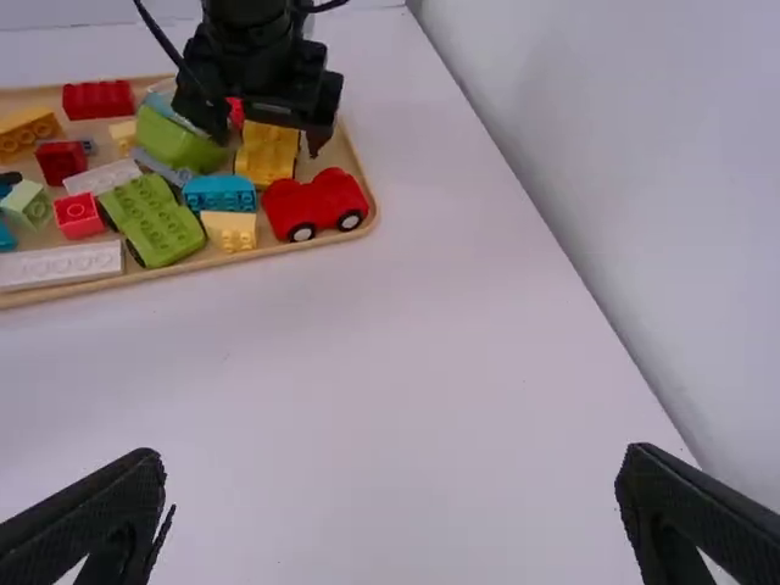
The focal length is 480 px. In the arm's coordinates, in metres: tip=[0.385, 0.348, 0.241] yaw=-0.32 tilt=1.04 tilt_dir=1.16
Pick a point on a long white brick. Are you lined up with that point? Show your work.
Long white brick: pixel (61, 267)
Where the gripper would land if it went straight down: (335, 569)
Gap right in the picture ≈ -0.241 m
Gap up in the picture ≈ 0.214 m
Picture right, in the arm's axes = (cos(yaw), sin(yaw)) = (cos(-0.32), sin(-0.32)) = (0.949, -0.315)
Picture up, in the arm's axes = (-sin(yaw), cos(yaw)) = (0.315, 0.949)
Move = gap right × picture right + gap up × picture up = -0.241 × (0.949, -0.315) + 0.214 × (0.315, 0.949) = (-0.161, 0.279) m
New position = tip + move = (0.385, 0.348) + (-0.161, 0.279) = (0.224, 0.627) m
Distance to move = √((-0.161)² + 0.279²) = 0.322 m
Lined up (within 0.02 m)? 0.322 ≥ 0.02, so no
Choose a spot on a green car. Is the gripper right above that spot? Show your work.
Green car: pixel (157, 224)
Where the gripper would land if it went straight down: (335, 569)
Gap right in the picture ≈ -0.174 m
Gap up in the picture ≈ 0.261 m
Picture right, in the arm's axes = (cos(yaw), sin(yaw)) = (cos(-0.32), sin(-0.32)) = (0.949, -0.315)
Picture up, in the arm's axes = (-sin(yaw), cos(yaw)) = (0.315, 0.949)
Move = gap right × picture right + gap up × picture up = -0.174 × (0.949, -0.315) + 0.261 × (0.315, 0.949) = (-0.083, 0.302) m
New position = tip + move = (0.385, 0.348) + (-0.083, 0.302) = (0.302, 0.650) m
Distance to move = √((-0.083)² + 0.302²) = 0.313 m
Lined up (within 0.02 m)? 0.313 ≥ 0.02, so no
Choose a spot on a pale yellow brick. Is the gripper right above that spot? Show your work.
Pale yellow brick: pixel (230, 232)
Where the gripper would land if it went straight down: (335, 569)
Gap right in the picture ≈ -0.108 m
Gap up in the picture ≈ 0.254 m
Picture right, in the arm's axes = (cos(yaw), sin(yaw)) = (cos(-0.32), sin(-0.32)) = (0.949, -0.315)
Picture up, in the arm's axes = (-sin(yaw), cos(yaw)) = (0.315, 0.949)
Move = gap right × picture right + gap up × picture up = -0.108 × (0.949, -0.315) + 0.254 × (0.315, 0.949) = (-0.022, 0.275) m
New position = tip + move = (0.385, 0.348) + (-0.022, 0.275) = (0.363, 0.623) m
Distance to move = √((-0.022)² + 0.275²) = 0.276 m
Lined up (within 0.02 m)? 0.276 ≥ 0.02, so no
